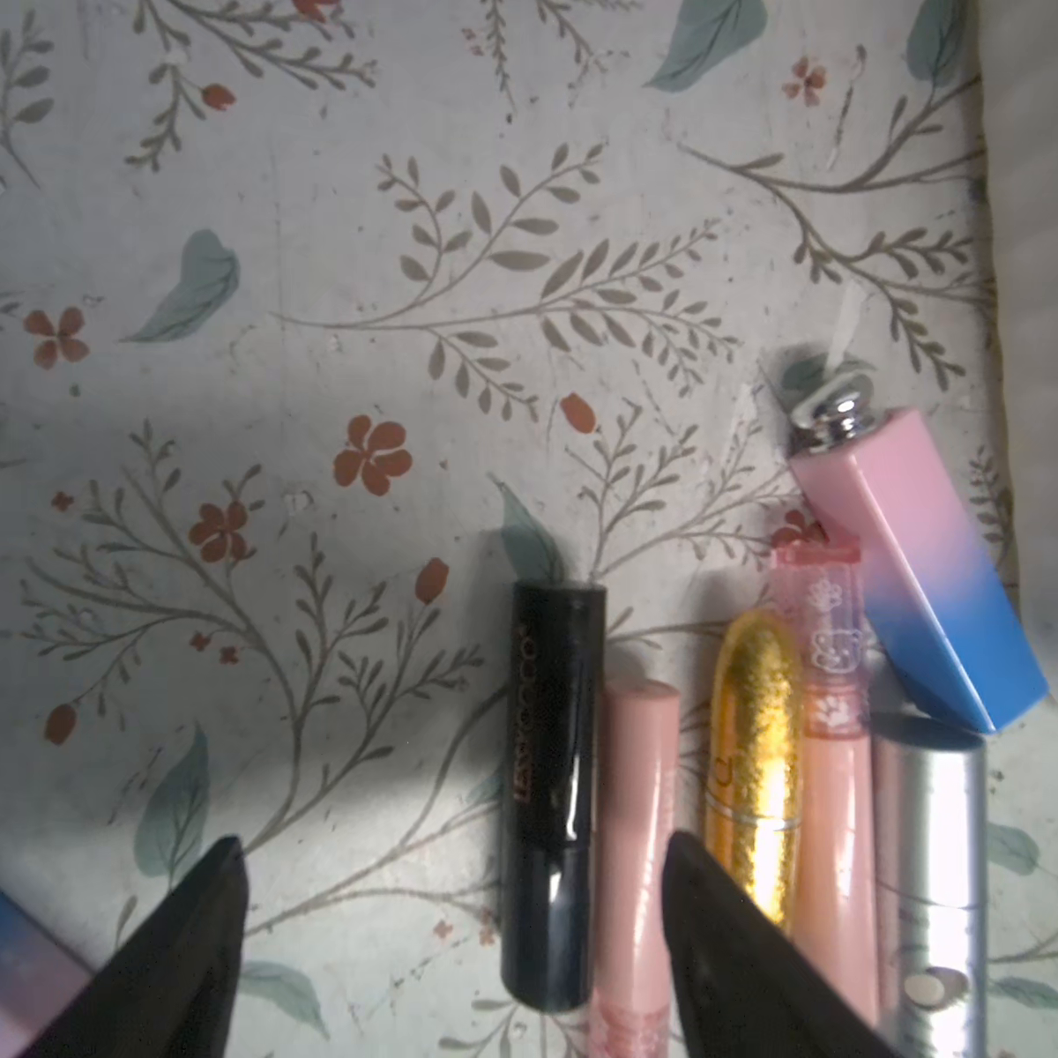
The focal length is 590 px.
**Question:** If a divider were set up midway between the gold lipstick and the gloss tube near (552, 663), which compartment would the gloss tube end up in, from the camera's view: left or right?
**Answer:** left

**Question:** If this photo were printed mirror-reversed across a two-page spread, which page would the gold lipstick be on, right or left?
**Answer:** left

